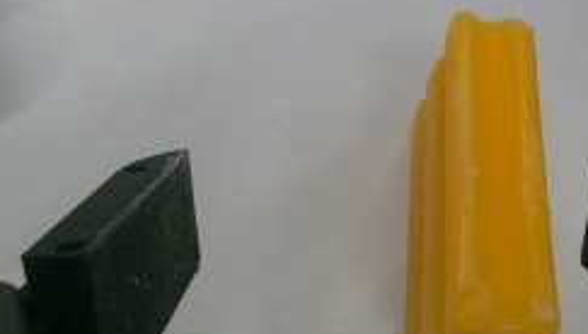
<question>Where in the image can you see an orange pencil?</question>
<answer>Not in view</answer>
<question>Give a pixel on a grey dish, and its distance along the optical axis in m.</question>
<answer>Can't see any grey dish</answer>
<question>What distance is the surface at (385, 59) from the camera at in m? A rough figure will do.</question>
<answer>0.25 m</answer>
<question>Range to the bar in m? A rough figure will do.</question>
<answer>0.14 m</answer>
